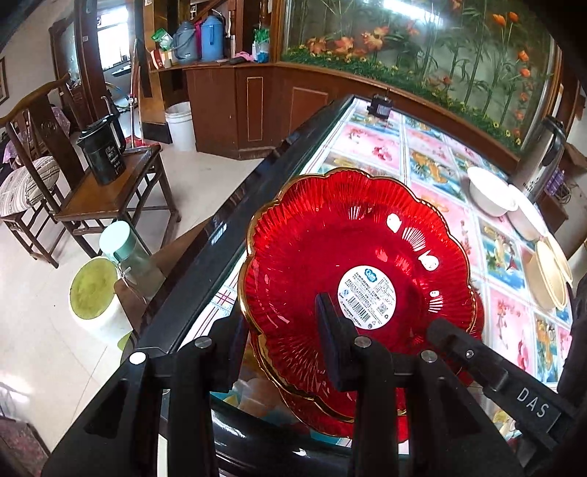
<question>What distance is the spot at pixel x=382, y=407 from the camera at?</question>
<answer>Approx. 46 mm</answer>
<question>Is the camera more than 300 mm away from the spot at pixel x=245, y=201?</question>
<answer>No</answer>
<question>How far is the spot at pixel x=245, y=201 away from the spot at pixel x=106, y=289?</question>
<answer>Approx. 600 mm</answer>
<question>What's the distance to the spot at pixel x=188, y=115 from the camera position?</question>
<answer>Approx. 1439 mm</answer>
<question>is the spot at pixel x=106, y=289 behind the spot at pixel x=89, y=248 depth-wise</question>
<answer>No</answer>
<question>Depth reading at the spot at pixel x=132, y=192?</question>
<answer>Approx. 662 mm</answer>
